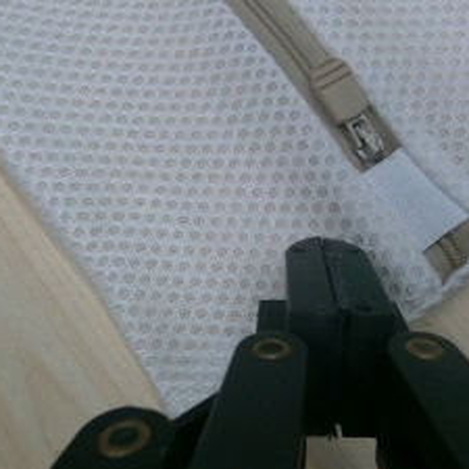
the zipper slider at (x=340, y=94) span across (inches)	0.4
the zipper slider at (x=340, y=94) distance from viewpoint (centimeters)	12.0
